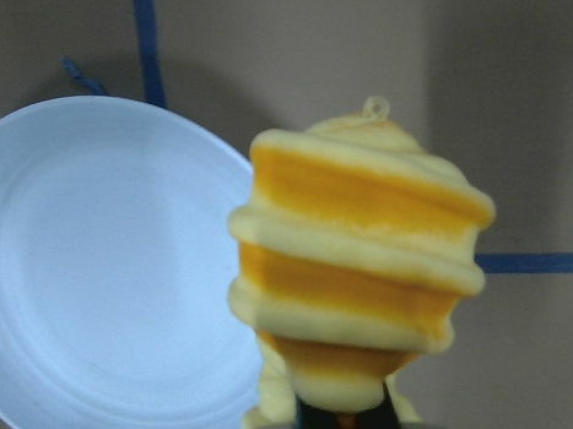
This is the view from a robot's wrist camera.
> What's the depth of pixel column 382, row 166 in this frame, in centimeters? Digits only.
12.9
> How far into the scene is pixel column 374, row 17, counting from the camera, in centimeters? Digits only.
24.2
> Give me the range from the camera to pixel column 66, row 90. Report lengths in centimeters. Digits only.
27.4
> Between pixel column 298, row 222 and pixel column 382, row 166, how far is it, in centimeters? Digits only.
2.3
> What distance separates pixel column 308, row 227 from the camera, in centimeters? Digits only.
13.0
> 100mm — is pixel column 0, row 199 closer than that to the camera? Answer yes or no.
no
